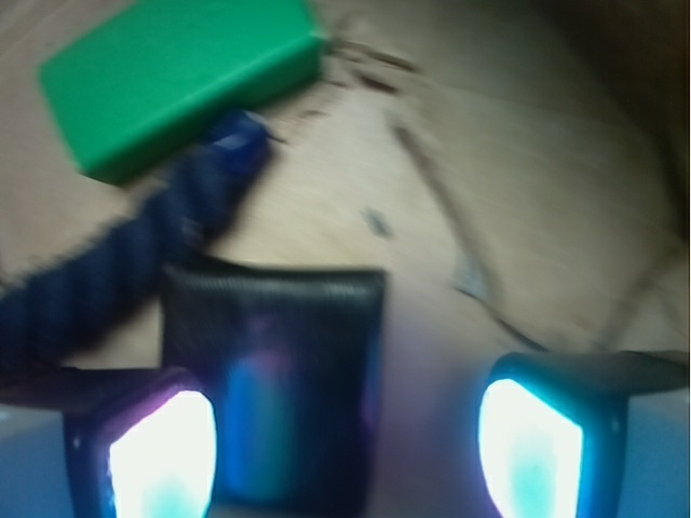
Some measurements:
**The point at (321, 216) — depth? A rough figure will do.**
9 cm or so.

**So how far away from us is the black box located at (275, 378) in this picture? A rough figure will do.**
Looks like 6 cm.

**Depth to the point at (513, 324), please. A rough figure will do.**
8 cm, roughly.

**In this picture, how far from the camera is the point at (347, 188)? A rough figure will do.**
Maybe 9 cm.

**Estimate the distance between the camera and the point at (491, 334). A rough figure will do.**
Around 8 cm.

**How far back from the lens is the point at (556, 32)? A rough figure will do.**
Somewhere near 9 cm.

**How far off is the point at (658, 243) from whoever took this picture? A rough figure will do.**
The camera is 8 cm from the point at (658, 243).

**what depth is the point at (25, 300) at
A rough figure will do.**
I'd say 7 cm.

